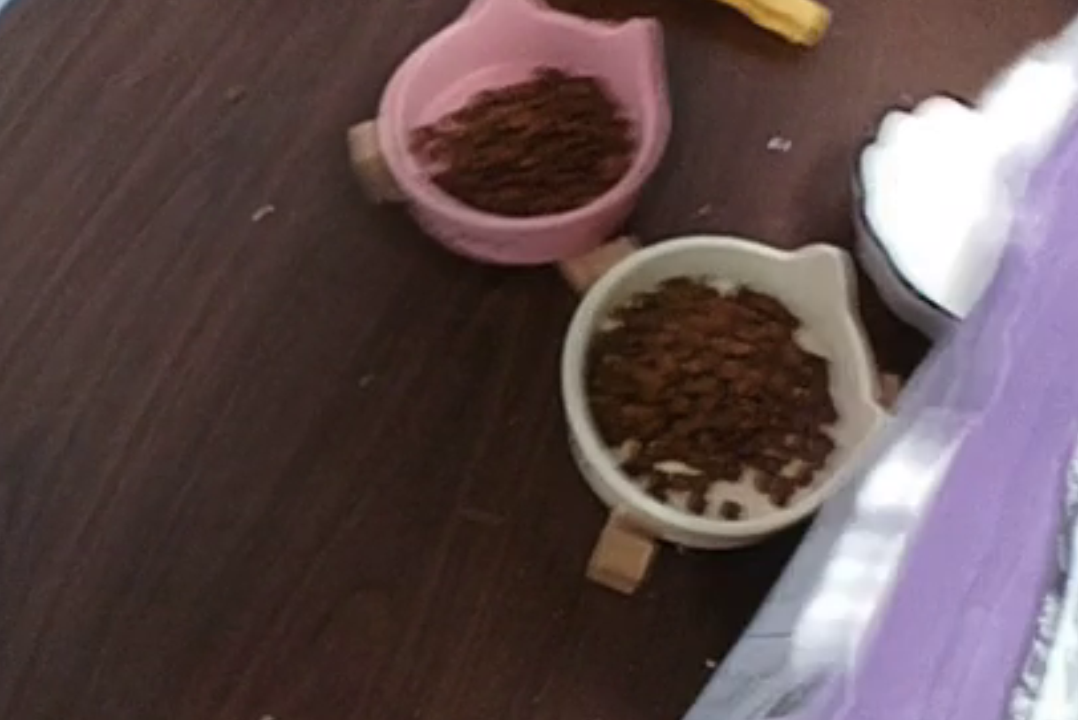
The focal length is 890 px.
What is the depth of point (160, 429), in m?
0.408
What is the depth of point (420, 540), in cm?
38.6
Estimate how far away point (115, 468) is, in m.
0.403
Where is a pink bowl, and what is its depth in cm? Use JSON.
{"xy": [511, 33], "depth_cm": 40.7}
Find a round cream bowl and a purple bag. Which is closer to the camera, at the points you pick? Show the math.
Round cream bowl: pixel (811, 277), depth ≈ 35.1 cm
Purple bag: pixel (893, 710), depth ≈ 11.1 cm
Compare the depths: 11.1 < 35.1
Closer: purple bag
